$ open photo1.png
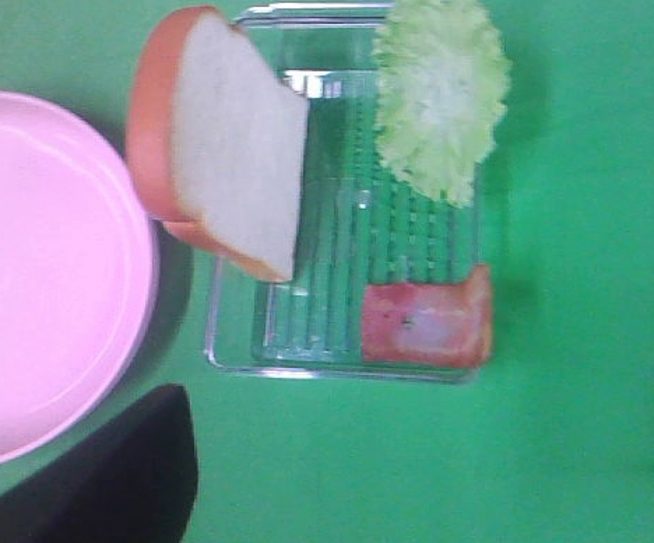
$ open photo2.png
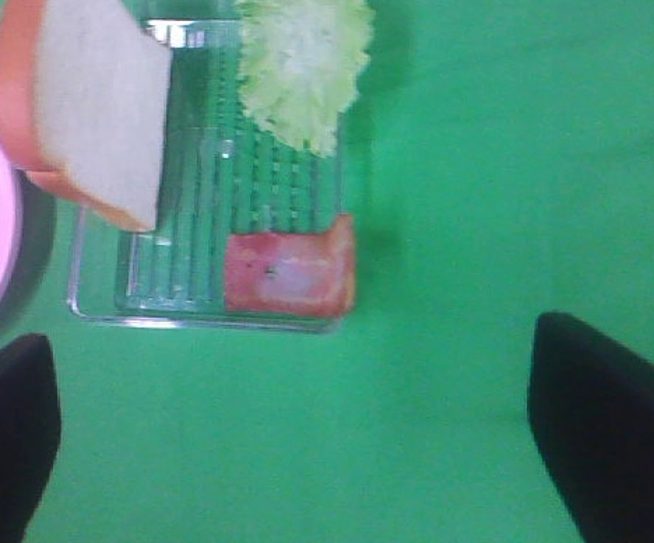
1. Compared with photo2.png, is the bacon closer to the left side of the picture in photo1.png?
no
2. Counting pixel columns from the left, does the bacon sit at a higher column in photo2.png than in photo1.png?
no
